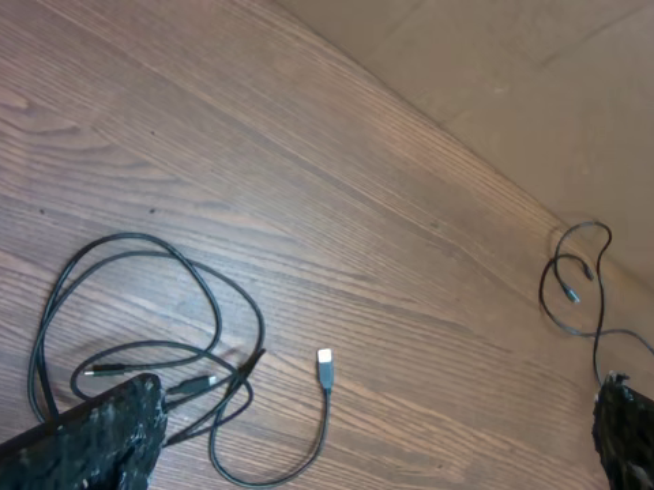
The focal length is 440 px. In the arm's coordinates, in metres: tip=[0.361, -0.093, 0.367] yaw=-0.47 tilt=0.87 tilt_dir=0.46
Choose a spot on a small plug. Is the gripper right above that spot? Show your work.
Small plug: pixel (326, 360)
Going straight down, the gripper lands at: (145, 349)
Error right in the picture ≈ 0.179 m
Error up in the picture ≈ -0.012 m
Picture right, in the arm's axes = (cos(yaw), sin(yaw)) = (cos(-0.47), sin(-0.47)) = (0.892, -0.453)
Picture up, in the arm's axes = (-sin(yaw), cos(yaw)) = (0.453, 0.892)
Move = error right * picture right + error up * picture up = 0.179 * (0.892, -0.453) + (-0.012) * (0.453, 0.892) = (0.154, -0.092) m
New position = tip + move = (0.361, -0.093) + (0.154, -0.092) = (0.515, -0.185) m
Distance to move = sqrt(0.154^2 + (-0.092)^2) = 0.179 m
Lined up (within 0.02 m)? 0.179 >= 0.02, so no
